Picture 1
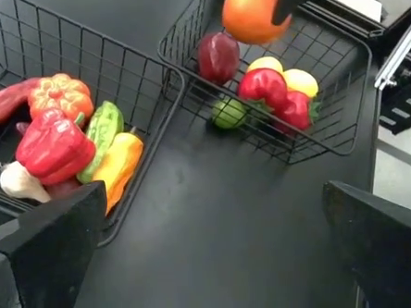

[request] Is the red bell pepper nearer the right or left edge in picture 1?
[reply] Left
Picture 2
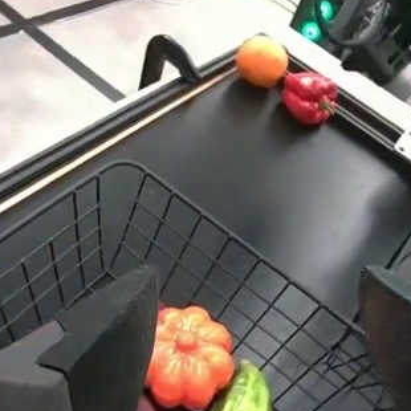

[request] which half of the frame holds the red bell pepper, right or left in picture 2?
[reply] Right
